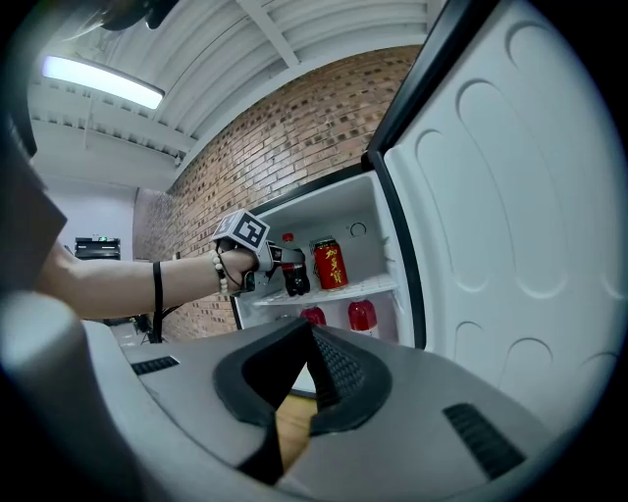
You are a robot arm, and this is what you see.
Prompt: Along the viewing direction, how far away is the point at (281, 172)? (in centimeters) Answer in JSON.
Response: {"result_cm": 76.5}

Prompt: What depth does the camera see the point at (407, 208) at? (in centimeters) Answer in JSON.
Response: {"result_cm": 13.8}

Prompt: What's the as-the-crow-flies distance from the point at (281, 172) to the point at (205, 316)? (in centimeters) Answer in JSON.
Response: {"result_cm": 132.1}

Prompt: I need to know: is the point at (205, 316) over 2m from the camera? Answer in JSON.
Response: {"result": false}

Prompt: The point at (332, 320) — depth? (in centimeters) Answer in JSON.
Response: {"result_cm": 43.2}

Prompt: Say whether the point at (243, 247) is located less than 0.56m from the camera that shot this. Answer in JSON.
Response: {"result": true}

